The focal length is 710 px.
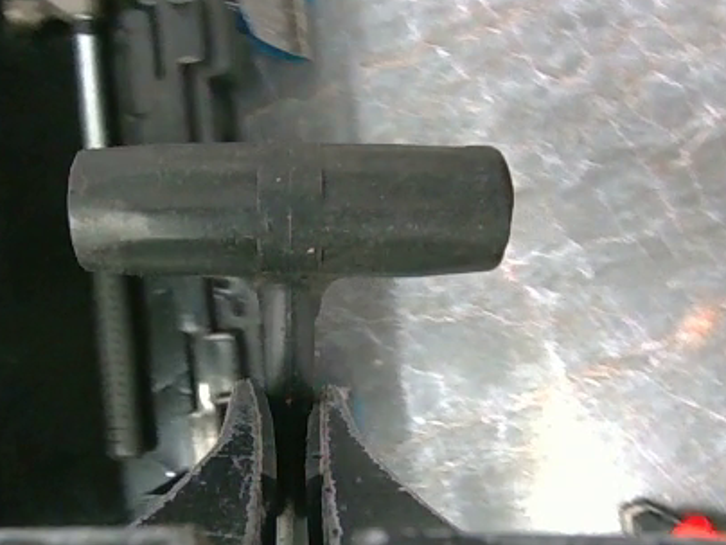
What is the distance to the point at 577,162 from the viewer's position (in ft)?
1.091

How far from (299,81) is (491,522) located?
23.1cm

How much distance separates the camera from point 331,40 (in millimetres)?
353

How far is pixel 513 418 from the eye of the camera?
1.078 feet

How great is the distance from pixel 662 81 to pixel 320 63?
157 mm

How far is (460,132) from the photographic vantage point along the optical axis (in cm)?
34.1

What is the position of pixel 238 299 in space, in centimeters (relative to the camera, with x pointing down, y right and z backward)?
(0.9, -4.3, -24.0)

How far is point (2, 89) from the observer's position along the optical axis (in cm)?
37.2

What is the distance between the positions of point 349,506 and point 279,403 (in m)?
0.046

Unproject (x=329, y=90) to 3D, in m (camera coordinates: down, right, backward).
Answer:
(-0.089, -0.017, -0.351)

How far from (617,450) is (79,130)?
30.9 cm

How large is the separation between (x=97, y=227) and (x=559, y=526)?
0.912ft

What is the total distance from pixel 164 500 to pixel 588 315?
27.4 cm

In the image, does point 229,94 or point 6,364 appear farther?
point 6,364

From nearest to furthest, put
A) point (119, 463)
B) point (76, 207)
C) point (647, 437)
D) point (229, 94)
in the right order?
point (76, 207) < point (229, 94) < point (647, 437) < point (119, 463)

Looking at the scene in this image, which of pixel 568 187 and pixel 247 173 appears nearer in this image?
pixel 247 173

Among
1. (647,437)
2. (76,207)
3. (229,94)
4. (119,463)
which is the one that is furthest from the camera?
(119,463)

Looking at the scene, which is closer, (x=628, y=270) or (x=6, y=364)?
(x=628, y=270)

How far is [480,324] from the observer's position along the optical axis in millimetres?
334

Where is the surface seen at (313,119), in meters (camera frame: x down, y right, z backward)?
(-0.075, -0.025, -0.351)

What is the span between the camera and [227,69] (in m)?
0.250

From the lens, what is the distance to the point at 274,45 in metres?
0.323

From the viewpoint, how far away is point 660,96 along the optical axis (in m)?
0.330
